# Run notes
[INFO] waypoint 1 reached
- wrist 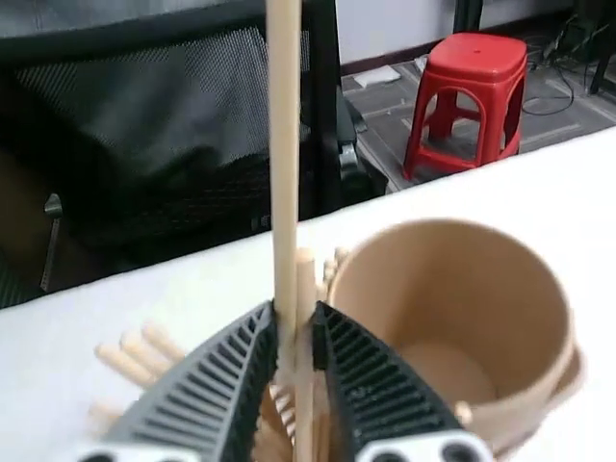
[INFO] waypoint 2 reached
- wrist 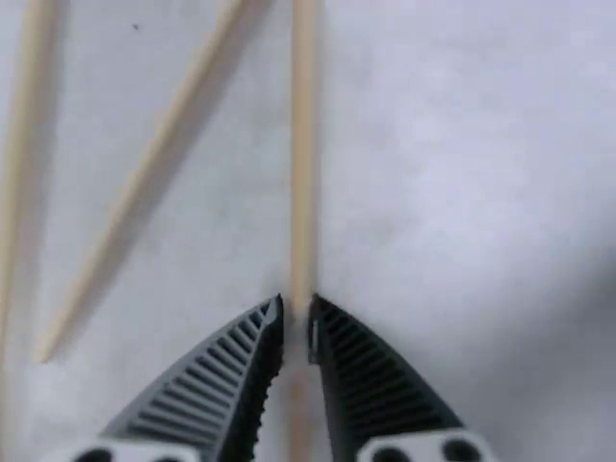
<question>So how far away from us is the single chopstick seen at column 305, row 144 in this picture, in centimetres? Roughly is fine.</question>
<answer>12</answer>
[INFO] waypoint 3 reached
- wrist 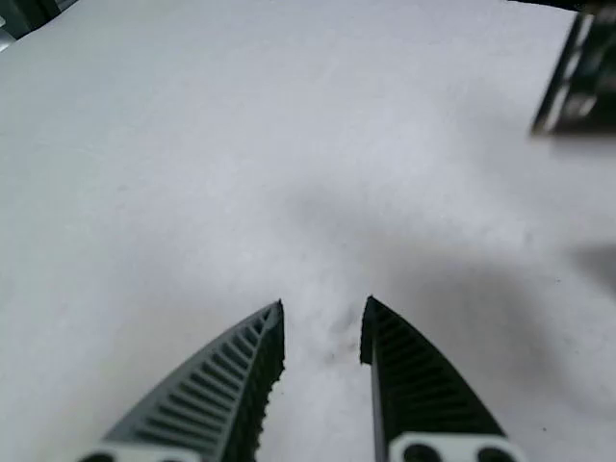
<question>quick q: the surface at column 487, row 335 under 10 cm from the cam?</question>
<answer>No</answer>
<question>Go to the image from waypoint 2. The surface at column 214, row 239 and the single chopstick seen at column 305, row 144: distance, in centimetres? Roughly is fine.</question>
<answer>4</answer>
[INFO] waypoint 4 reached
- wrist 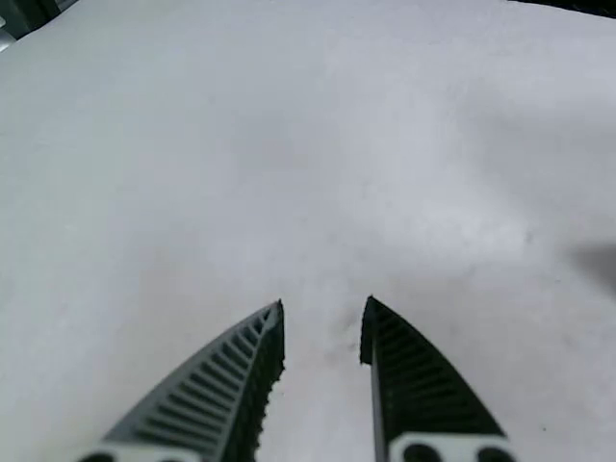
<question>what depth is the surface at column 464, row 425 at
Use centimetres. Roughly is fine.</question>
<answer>8</answer>
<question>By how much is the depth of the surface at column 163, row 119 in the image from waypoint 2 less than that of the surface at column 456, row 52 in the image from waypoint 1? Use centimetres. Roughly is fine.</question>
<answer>121</answer>
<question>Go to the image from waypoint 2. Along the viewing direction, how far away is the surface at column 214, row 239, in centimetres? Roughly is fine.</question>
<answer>13</answer>
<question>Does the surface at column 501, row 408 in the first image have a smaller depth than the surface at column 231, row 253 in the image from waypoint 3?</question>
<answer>Yes</answer>
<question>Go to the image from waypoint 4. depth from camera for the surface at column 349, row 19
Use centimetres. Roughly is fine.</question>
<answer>38</answer>
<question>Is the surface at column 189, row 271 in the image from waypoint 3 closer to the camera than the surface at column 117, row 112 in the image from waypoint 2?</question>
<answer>No</answer>
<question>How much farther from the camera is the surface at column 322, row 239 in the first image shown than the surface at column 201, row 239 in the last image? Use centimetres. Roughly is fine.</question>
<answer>17</answer>
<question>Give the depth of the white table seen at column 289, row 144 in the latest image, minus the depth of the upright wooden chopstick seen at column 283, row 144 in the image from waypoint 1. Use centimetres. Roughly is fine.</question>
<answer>18</answer>
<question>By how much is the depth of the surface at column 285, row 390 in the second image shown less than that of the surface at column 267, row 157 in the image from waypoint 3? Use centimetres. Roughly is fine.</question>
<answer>15</answer>
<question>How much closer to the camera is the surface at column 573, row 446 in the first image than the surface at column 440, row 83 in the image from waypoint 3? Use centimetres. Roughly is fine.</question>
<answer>5</answer>
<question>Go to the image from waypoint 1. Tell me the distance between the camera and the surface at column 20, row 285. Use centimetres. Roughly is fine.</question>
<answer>100</answer>
